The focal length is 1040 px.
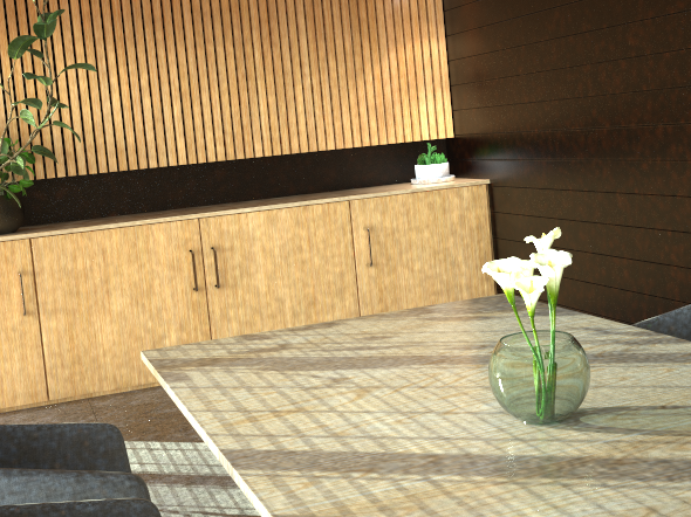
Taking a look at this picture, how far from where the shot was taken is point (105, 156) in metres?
8.44

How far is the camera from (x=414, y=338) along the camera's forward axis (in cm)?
435

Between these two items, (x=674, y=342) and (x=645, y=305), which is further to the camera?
(x=645, y=305)

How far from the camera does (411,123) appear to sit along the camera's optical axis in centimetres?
909

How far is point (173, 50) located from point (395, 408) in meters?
5.67

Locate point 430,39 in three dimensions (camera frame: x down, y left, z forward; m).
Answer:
(-1.94, -0.75, 9.05)

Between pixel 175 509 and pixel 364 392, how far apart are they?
213 cm

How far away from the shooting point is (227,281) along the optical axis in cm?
804

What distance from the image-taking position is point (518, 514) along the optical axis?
7.81 ft

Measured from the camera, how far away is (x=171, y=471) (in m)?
5.90

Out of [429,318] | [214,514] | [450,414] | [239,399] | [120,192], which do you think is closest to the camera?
[450,414]

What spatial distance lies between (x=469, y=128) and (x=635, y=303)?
8.53 ft

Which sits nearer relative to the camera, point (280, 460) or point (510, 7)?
point (280, 460)

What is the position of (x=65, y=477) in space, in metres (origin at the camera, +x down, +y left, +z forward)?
(0.66, 0.85, 3.20)

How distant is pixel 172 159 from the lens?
27.6 ft

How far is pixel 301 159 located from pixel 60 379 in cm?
275

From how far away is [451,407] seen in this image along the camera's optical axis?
3279 millimetres

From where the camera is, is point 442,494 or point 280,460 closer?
point 442,494

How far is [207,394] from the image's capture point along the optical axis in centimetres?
374

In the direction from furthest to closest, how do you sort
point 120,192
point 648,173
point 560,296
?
point 120,192 → point 560,296 → point 648,173

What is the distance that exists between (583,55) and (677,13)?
106 cm

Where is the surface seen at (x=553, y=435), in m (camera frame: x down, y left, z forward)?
(0.49, -0.58, 2.91)

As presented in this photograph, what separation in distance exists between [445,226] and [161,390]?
264 cm
